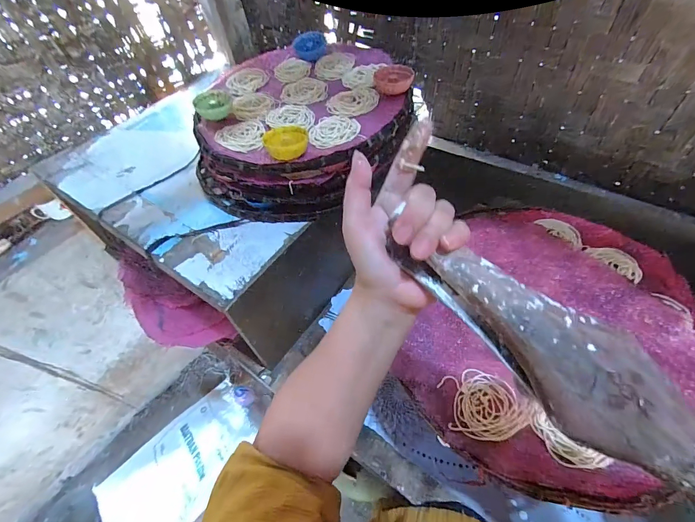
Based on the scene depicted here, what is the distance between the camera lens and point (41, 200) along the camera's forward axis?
32.98 inches

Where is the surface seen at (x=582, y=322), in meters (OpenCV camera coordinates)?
(0.139, 0.037, 0.197)

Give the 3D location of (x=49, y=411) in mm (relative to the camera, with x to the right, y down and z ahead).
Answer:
(-915, 462, 1021)

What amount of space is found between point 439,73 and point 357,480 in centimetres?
111.3

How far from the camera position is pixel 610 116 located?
0.624 m

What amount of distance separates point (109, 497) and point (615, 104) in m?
1.778

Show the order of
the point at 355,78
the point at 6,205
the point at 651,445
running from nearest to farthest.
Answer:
the point at 651,445
the point at 355,78
the point at 6,205

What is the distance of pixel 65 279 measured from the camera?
891mm

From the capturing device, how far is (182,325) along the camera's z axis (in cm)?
66.9

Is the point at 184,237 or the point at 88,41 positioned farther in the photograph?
the point at 88,41

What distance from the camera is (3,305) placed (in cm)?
80.2

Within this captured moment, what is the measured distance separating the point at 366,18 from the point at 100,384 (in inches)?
53.44

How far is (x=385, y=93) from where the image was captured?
20.36 inches

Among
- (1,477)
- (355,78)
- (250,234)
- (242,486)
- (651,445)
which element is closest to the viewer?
(651,445)

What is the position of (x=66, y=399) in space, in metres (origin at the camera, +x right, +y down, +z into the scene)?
(-0.883, 0.434, 1.047)

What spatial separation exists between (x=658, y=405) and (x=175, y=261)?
0.527 m

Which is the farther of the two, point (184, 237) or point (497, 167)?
point (497, 167)

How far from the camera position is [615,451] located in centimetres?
18.2

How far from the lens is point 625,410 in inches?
7.06

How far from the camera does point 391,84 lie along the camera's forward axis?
510mm

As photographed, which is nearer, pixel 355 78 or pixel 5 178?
pixel 355 78

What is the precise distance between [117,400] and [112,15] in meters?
1.212

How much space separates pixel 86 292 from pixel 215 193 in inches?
26.34
